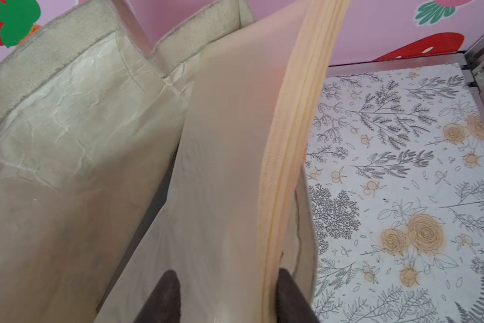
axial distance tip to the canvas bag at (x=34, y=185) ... 5.5 inches.
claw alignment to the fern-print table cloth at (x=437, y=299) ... 9.9 inches right, 8.2 inches down.
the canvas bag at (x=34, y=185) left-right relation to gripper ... Left.
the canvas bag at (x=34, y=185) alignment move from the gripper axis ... 7.2 inches left, 2.4 inches down.
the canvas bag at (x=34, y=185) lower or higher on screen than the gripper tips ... Higher.
